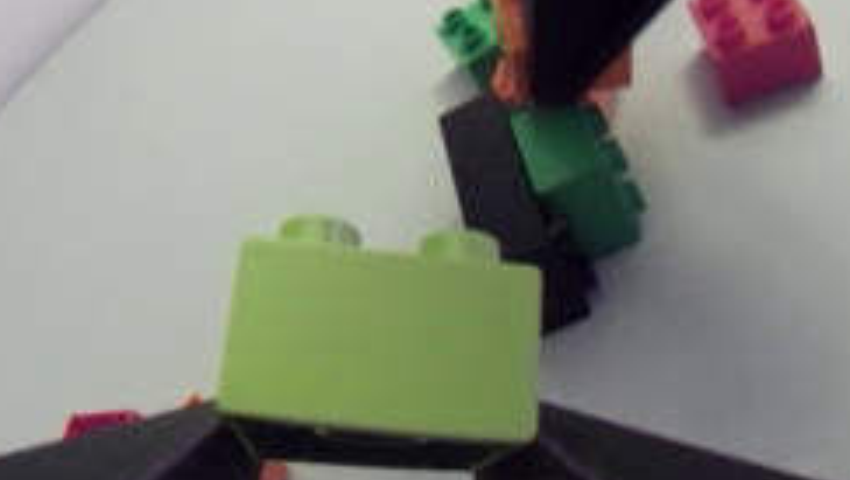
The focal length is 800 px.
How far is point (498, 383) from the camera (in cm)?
8.0
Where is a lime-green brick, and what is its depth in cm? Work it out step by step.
Pixel: (383, 341)
Edge pixels: (232, 315), (538, 345)
Size in pixels = √((538 - 232)² + (345 - 315)²) = 307 px
Real size ≈ 3.3 cm
Distance = focal length × real size / size in pixels = 800 × 3.3 / 307 = 8.6 cm
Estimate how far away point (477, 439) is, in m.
0.079
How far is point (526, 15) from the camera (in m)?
0.176
